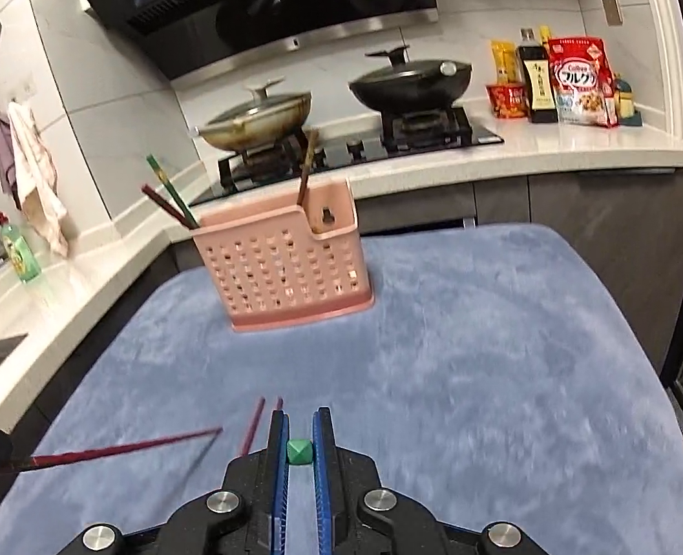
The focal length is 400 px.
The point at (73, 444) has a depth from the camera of 36.4 centimetres.
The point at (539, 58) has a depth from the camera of 84.7 centimetres.
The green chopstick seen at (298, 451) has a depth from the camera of 10.9 centimetres.
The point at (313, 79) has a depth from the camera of 120.3 centimetres.
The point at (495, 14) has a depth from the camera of 102.7 centimetres.
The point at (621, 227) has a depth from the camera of 75.6 centimetres.
